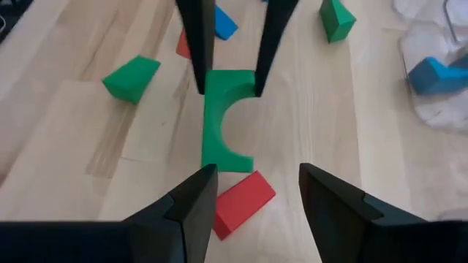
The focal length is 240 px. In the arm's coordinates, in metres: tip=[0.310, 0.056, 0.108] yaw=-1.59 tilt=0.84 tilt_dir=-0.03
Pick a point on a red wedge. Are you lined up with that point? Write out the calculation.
Red wedge: pixel (243, 202)
Spot straight below the gripper: (247, 209)
Gap right in the image ~ -0.004 m
Gap up in the image ~ 0.006 m
Image right, in the arm's axes = (cos(yaw), sin(yaw)) = (cos(-1.59), sin(-1.59)) = (-0.019, -1.000)
Image up, in the arm's axes = (-sin(yaw), cos(yaw)) = (1.000, -0.019)
Move = gap right * image right + gap up * image up = -0.004 * (-0.019, -1.000) + 0.006 * (1.000, -0.019) = (0.006, 0.004) m
Target = tip + move = (0.310, 0.056) + (0.006, 0.004) = (0.316, 0.060) m
Distance to move = sqrt(0.006**2 + 0.004**2) = 0.007 m
Lined up (within 0.02 m)? 0.007 < 0.02, so yes
